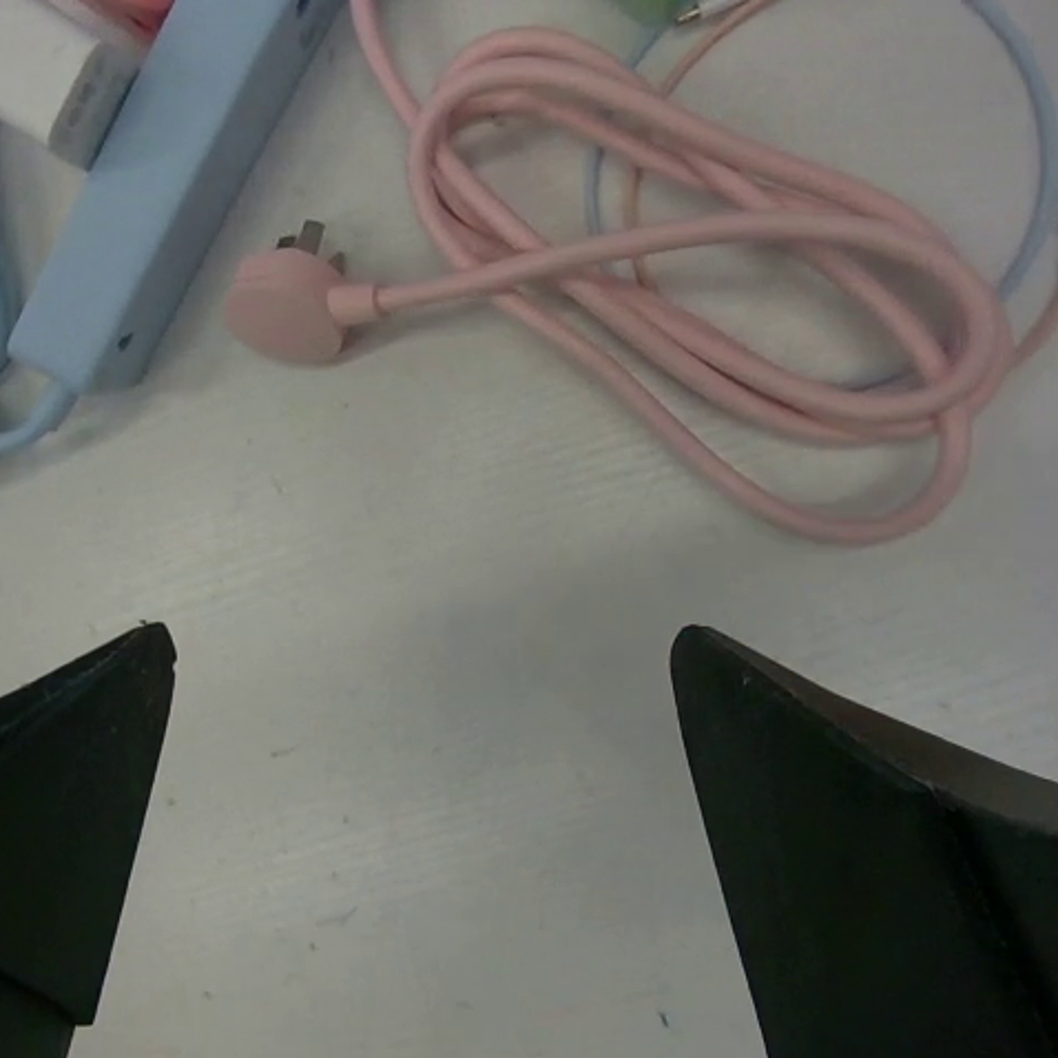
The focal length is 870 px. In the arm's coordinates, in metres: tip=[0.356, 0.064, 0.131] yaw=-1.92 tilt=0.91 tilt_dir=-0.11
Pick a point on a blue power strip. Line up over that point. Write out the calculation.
Blue power strip: pixel (226, 60)
Spot straight below the gripper: (538, 604)
Gap right in the image ≈ -0.075 m
Gap up in the image ≈ 0.148 m
Image right, in the arm's axes = (cos(yaw), sin(yaw)) = (cos(-1.92), sin(-1.92)) = (-0.342, -0.940)
Image up, in the arm's axes = (-sin(yaw), cos(yaw)) = (0.940, -0.342)
Move = gap right · image right + gap up · image up = -0.075 · (-0.342, -0.940) + 0.148 · (0.940, -0.342) = (0.165, 0.020) m
Target = tip + move = (0.356, 0.064) + (0.165, 0.020) = (0.521, 0.084) m
Length of the move = √(0.165² + 0.020²) = 0.166 m
Lined up to begin with (within 0.02 m)? 0.166 ≥ 0.02, so no
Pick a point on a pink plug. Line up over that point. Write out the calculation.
Pink plug: pixel (291, 308)
Spot straight below the gripper: (538, 604)
Gap right in the image ≈ -0.064 m
Gap up in the image ≈ 0.084 m
Image right, in the arm's axes = (cos(yaw), sin(yaw)) = (cos(-1.92), sin(-1.92)) = (-0.342, -0.940)
Image up, in the arm's axes = (-sin(yaw), cos(yaw)) = (0.940, -0.342)
Move = gap right · image right + gap up · image up = -0.064 · (-0.342, -0.940) + 0.084 · (0.940, -0.342) = (0.101, 0.031) m
Target = tip + move = (0.356, 0.064) + (0.101, 0.031) = (0.457, 0.095) m
Length of the move = √(0.101² + 0.031²) = 0.106 m
Lined up to begin with (within 0.02 m)? 0.106 ≥ 0.02, so no
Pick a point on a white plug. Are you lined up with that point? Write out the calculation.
White plug: pixel (36, 67)
Spot straight below the gripper: (538, 604)
Gap right in the image ≈ -0.111 m
Gap up in the image ≈ 0.135 m
Image right, in the arm's axes = (cos(yaw), sin(yaw)) = (cos(-1.92), sin(-1.92)) = (-0.342, -0.940)
Image up, in the arm's axes = (-sin(yaw), cos(yaw)) = (0.940, -0.342)
Move = gap right · image right + gap up · image up = -0.111 · (-0.342, -0.940) + 0.135 · (0.940, -0.342) = (0.165, 0.058) m
Target = tip + move = (0.356, 0.064) + (0.165, 0.058) = (0.521, 0.122) m
Length of the move = √(0.165² + 0.058²) = 0.175 m
Lined up (within 0.02 m)? 0.175 ≥ 0.02, so no
